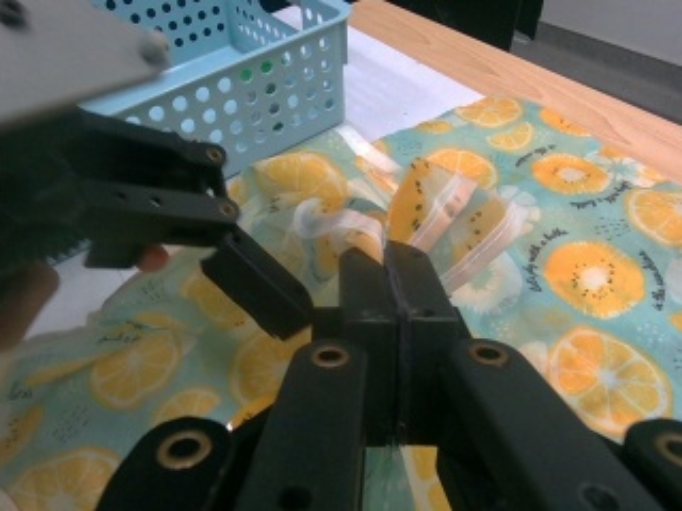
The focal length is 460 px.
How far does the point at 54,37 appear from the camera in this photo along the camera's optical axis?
0.101 metres

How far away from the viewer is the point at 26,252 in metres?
0.121

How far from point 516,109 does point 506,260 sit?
0.140 metres

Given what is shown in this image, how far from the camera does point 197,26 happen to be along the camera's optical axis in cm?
44.2

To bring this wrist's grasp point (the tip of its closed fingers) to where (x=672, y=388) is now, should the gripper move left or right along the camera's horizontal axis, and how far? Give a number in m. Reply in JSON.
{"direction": "right", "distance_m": 0.137}

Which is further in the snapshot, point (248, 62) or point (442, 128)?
point (442, 128)

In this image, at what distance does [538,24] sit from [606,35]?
260 mm

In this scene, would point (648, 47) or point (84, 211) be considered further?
point (648, 47)

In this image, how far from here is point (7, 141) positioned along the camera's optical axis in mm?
112

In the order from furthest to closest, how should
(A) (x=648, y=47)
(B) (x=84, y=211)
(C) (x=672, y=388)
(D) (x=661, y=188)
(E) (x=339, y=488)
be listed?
(A) (x=648, y=47) → (D) (x=661, y=188) → (C) (x=672, y=388) → (B) (x=84, y=211) → (E) (x=339, y=488)

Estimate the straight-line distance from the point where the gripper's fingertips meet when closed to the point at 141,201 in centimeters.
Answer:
7.2

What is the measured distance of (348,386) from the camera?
0.063 m

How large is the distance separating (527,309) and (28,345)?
27.0cm

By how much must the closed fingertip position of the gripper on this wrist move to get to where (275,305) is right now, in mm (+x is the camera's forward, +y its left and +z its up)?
(44, 30, -10)

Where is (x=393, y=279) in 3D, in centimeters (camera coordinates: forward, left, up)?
(9.7, -1.1, -0.5)

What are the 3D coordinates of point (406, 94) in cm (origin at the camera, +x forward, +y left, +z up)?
(38.4, -5.4, 13.4)

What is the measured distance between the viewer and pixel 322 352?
7.2 centimetres

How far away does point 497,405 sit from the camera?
0.059 meters

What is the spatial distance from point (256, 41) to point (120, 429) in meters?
0.356

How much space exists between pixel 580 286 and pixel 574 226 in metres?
0.039

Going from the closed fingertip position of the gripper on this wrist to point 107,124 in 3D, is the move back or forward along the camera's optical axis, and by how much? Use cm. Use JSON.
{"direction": "forward", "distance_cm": 2.6}

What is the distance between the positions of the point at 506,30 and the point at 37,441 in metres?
1.440

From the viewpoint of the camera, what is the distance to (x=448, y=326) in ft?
0.264

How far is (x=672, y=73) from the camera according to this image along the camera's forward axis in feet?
4.630

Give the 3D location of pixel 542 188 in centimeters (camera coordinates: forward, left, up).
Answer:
(28.3, -12.3, 4.1)

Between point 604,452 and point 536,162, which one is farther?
point 536,162

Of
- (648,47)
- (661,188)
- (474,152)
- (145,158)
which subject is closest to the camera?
(145,158)
